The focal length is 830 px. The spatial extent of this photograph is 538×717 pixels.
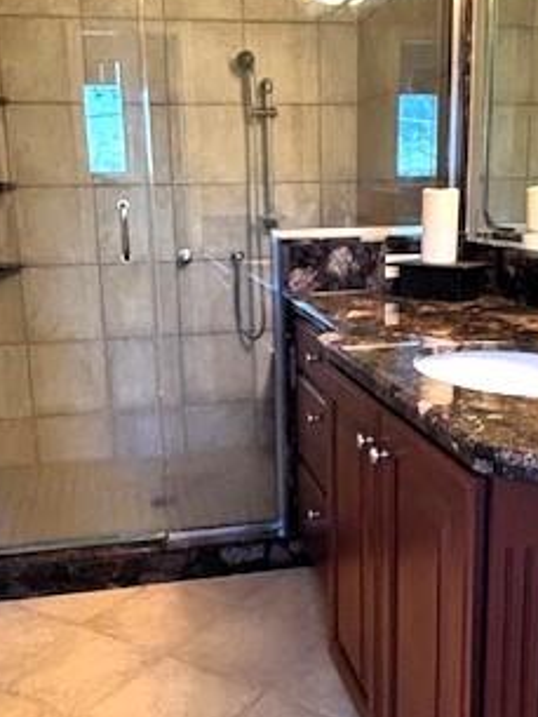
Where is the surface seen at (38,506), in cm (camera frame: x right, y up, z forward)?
(-82, -53, 300)

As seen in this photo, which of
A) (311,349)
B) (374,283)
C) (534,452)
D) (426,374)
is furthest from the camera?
(374,283)

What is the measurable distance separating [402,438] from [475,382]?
0.94 feet

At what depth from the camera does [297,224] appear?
11.5 feet

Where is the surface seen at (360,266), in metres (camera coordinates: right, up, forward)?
(0.29, 0.28, 2.58)

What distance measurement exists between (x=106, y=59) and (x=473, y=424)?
2.65 meters

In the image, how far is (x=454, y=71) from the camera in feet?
8.38

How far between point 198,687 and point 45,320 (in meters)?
1.89

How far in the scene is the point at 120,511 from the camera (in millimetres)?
2944

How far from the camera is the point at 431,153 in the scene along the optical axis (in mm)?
2723

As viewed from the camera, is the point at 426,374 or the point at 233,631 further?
the point at 233,631

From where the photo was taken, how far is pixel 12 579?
8.44 ft

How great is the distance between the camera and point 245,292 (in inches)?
135

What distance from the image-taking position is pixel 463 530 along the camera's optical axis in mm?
1164

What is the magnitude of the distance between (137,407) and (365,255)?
1422mm

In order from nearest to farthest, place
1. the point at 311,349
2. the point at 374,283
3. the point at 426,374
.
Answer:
the point at 426,374 < the point at 311,349 < the point at 374,283

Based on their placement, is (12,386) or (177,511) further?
(12,386)

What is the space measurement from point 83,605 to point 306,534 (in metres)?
0.71

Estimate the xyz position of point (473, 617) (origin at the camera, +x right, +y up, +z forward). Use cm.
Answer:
(29, -36, 116)

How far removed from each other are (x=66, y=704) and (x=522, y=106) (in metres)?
1.99

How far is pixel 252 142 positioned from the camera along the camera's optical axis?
3465 millimetres

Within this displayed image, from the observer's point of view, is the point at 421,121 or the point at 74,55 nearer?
the point at 421,121

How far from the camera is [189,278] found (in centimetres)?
348
